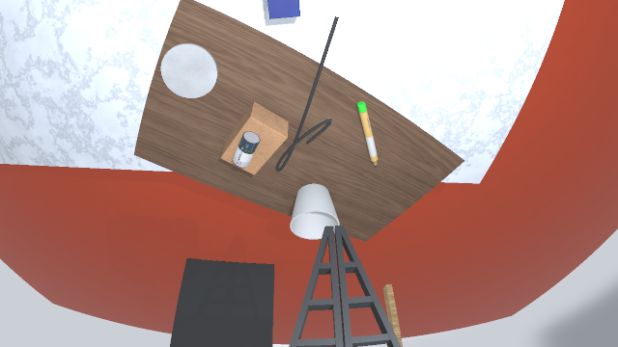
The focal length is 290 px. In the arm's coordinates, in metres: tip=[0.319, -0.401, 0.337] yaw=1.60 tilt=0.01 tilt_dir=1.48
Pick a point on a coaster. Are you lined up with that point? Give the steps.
Coaster: pixel (189, 70)
Spot straight below the gripper: (310, 29)
Gap right in the picture ≈ -0.177 m
Gap up in the picture ≈ -0.043 m
Picture right, in the arm's axes = (cos(yaw), sin(yaw)) = (cos(1.60), sin(1.60)) = (-0.029, 1.000)
Picture up, in the arm's axes = (-sin(yaw), cos(yaw)) = (-1.000, -0.029)
Move = gap right · picture right + gap up · picture up = -0.177 · (-0.029, 1.000) + (-0.043) · (-1.000, -0.029) = (0.048, -0.176) m
Target = tip + move = (0.319, -0.401) + (0.048, -0.176) = (0.367, -0.577) m
Length of the move = √(0.048² + (-0.176)²) = 0.182 m
Lined up (within 0.02 m)? 0.182 ≥ 0.02, so no
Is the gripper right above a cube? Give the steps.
Cube: pixel (283, 9)
Spot straight below the gripper: (310, 29)
Gap right in the picture ≈ -0.033 m
Gap up in the picture ≈ 0.038 m
Picture right, in the arm's axes = (cos(yaw), sin(yaw)) = (cos(1.60), sin(1.60)) = (-0.029, 1.000)
Picture up, in the arm's axes = (-sin(yaw), cos(yaw)) = (-1.000, -0.029)
Move = gap right · picture right + gap up · picture up = -0.033 · (-0.029, 1.000) + 0.038 · (-1.000, -0.029) = (-0.037, -0.034) m
Target = tip + move = (0.319, -0.401) + (-0.037, -0.034) = (0.282, -0.435) m
Length of the move = √((-0.037)² + (-0.034)²) = 0.050 m
Lined up (within 0.02 m)? 0.050 ≥ 0.02, so no
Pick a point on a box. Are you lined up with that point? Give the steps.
Box: pixel (264, 129)
Spot straight below the gripper: (310, 29)
Gap right in the picture ≈ -0.073 m
Gap up in the picture ≈ -0.130 m
Picture right, in the arm's axes = (cos(yaw), sin(yaw)) = (cos(1.60), sin(1.60)) = (-0.029, 1.000)
Picture up, in the arm's axes = (-sin(yaw), cos(yaw)) = (-1.000, -0.029)
Move = gap right · picture right + gap up · picture up = -0.073 · (-0.029, 1.000) + (-0.130) · (-1.000, -0.029) = (0.132, -0.069) m
Target = tip + move = (0.319, -0.401) + (0.132, -0.069) = (0.451, -0.470) m
Length of the move = √(0.132² + (-0.069)²) = 0.149 m
Lined up (within 0.02 m)? 0.149 ≥ 0.02, so no
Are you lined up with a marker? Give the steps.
Marker: pixel (368, 131)
Spot straight below the gripper: (310, 29)
Gap right in the picture ≈ 0.088 m
Gap up in the picture ≈ -0.164 m
Picture right, in the arm's axes = (cos(yaw), sin(yaw)) = (cos(1.60), sin(1.60)) = (-0.029, 1.000)
Picture up, in the arm's axes = (-sin(yaw), cos(yaw)) = (-1.000, -0.029)
Move = gap right · picture right + gap up · picture up = 0.088 · (-0.029, 1.000) + (-0.164) · (-1.000, -0.029) = (0.161, 0.093) m
Target = tip + move = (0.319, -0.401) + (0.161, 0.093) = (0.480, -0.308) m
Length of the move = √(0.161² + 0.093²) = 0.186 m
Lined up (within 0.02 m)? 0.186 ≥ 0.02, so no
